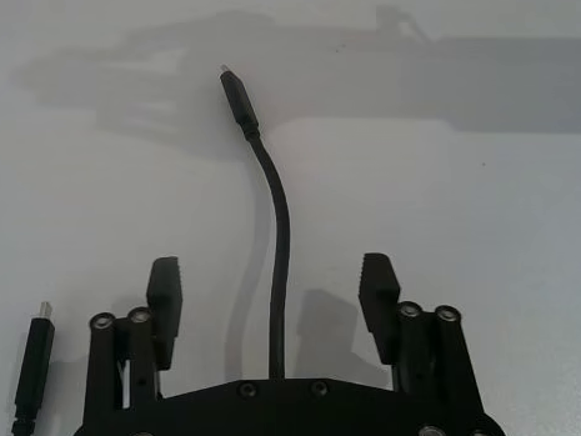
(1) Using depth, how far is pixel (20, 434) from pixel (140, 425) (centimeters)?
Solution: 9.0
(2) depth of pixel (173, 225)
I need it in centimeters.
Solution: 22.1
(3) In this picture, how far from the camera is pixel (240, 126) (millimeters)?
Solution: 243
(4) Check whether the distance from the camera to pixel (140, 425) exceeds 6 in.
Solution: nope
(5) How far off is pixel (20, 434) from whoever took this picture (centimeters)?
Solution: 16.3
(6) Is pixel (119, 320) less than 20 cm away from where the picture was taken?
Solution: yep
